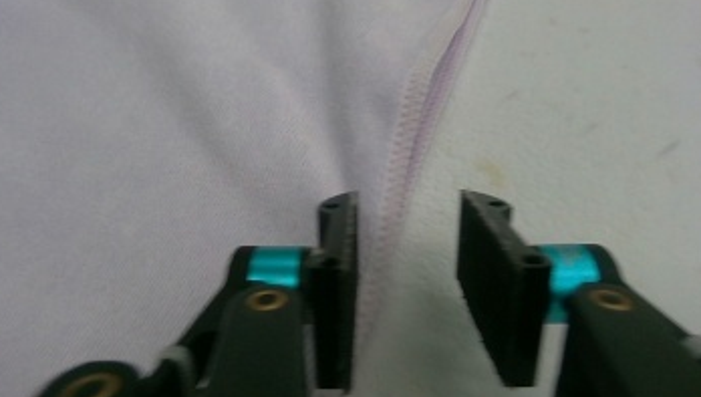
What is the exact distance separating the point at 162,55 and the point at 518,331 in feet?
0.53

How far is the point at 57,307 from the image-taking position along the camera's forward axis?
4.72 inches

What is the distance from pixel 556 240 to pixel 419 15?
0.10 meters

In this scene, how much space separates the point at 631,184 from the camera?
124 mm

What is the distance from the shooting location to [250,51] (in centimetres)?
16.9

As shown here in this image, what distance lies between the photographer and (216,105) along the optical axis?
156 mm

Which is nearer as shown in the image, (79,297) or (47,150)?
(79,297)

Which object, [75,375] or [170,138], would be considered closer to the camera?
[75,375]

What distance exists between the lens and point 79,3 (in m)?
0.20

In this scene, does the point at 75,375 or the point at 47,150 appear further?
the point at 47,150

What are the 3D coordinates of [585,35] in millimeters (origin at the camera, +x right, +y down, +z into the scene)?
(86, -60, 159)

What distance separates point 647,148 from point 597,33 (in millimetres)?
54

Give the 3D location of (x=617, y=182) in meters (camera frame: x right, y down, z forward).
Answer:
(0.078, -0.005, 0.125)

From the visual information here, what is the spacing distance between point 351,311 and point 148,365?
2.32 inches

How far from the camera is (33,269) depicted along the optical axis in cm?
12.7

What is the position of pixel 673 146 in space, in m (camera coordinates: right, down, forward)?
(0.099, -0.016, 0.130)

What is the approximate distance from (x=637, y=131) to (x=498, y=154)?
4.5cm

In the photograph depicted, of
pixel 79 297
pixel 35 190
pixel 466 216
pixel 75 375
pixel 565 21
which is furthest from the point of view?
pixel 565 21

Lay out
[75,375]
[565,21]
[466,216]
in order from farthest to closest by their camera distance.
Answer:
[565,21], [466,216], [75,375]

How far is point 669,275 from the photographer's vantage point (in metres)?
0.11

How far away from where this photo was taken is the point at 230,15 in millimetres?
182

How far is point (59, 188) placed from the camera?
142 mm
